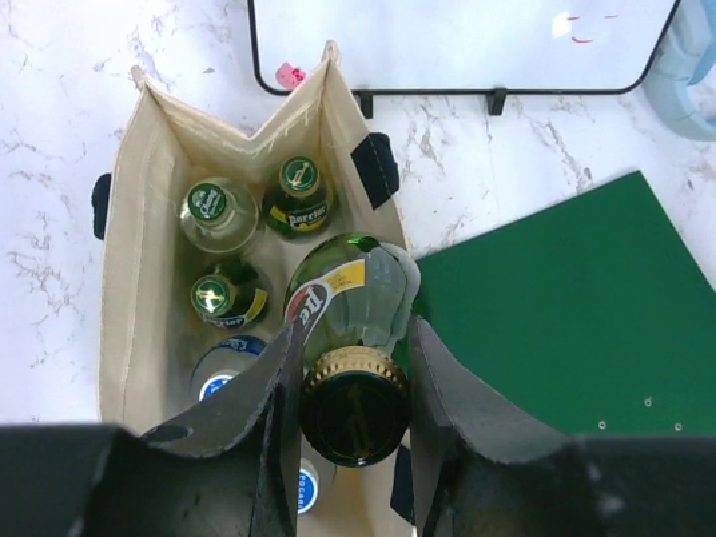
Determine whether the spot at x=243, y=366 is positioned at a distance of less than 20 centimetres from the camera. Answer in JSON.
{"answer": false}

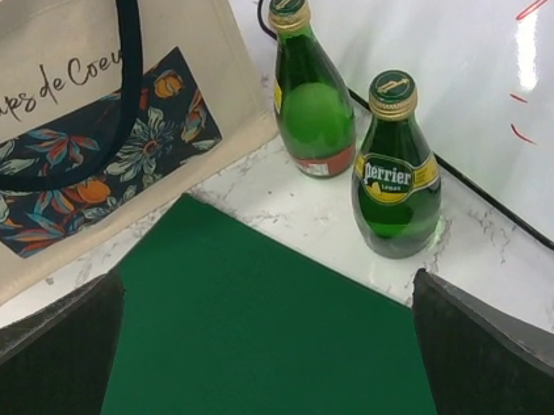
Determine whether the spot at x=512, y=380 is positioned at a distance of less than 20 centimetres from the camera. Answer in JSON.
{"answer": true}

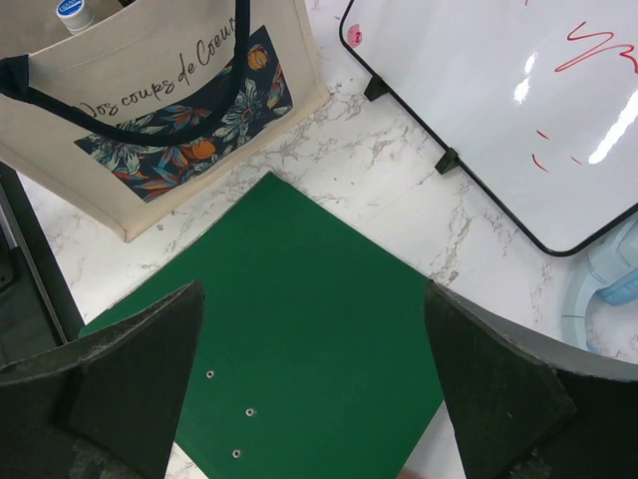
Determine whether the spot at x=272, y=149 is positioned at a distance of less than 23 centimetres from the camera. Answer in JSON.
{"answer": false}

